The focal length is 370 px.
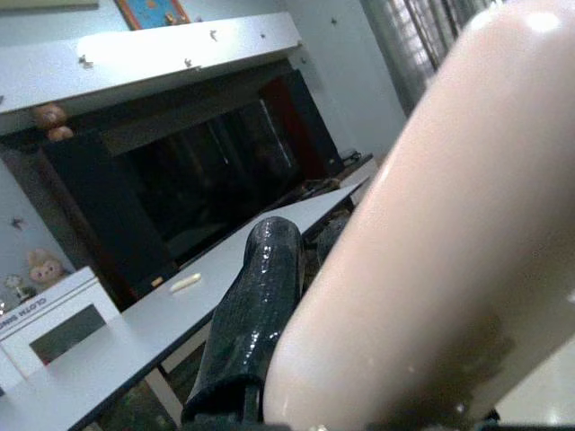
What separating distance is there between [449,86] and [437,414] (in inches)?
2.34

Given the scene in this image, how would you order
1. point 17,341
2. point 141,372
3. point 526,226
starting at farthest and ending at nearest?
point 17,341, point 141,372, point 526,226

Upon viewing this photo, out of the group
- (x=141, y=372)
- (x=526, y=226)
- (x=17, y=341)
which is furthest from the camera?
(x=17, y=341)

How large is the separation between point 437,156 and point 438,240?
0.014m

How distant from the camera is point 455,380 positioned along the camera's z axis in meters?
0.064

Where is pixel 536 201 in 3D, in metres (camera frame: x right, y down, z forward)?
(0.037, -0.002, 0.055)

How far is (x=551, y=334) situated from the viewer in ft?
0.202

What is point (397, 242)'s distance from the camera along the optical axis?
2.43 inches

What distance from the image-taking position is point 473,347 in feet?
0.199

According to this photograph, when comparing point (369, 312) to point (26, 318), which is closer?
point (369, 312)

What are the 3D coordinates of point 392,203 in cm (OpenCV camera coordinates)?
(1.8, -0.2, 6.4)

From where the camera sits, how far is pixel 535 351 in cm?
6.3

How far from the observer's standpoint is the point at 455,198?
0.058 m

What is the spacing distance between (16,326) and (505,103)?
1452 millimetres

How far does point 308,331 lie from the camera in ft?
0.228

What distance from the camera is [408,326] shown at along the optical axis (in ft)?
0.201

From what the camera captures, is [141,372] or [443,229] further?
[141,372]

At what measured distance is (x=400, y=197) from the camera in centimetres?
6.3

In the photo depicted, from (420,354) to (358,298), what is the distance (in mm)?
14

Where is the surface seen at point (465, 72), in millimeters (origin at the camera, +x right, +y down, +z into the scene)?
(29, -23, 60)

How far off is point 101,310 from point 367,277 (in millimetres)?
1451
